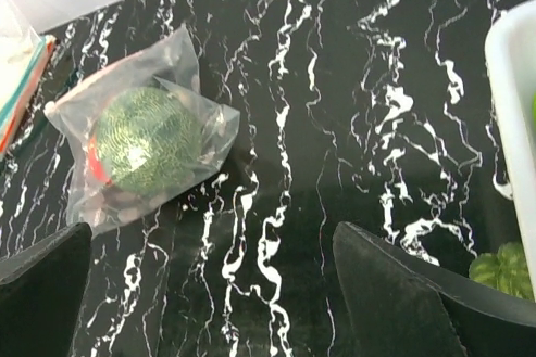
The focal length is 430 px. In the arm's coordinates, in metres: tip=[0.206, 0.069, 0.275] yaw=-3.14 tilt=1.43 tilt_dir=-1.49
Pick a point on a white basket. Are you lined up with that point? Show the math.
White basket: at (522, 46)
Spot straight below the gripper: (366, 345)
Gap right in the picture ≈ 0.161 m
Gap up in the picture ≈ 0.174 m
Picture right, in the arm's axes = (cos(yaw), sin(yaw)) = (cos(-3.14), sin(-3.14)) = (-1.000, -0.002)
Picture up, in the arm's axes = (-sin(yaw), cos(yaw)) = (0.002, -1.000)
Move = gap right × picture right + gap up × picture up = 0.161 × (-1.000, -0.002) + 0.174 × (0.002, -1.000) = (-0.161, -0.174) m
New position = tip + move = (0.206, 0.069) + (-0.161, -0.174) = (0.045, -0.105) m
Length of the move = √((-0.161)² + (-0.174)²) = 0.237 m
Lined up (within 0.02 m)? 0.237 ≥ 0.02, so no
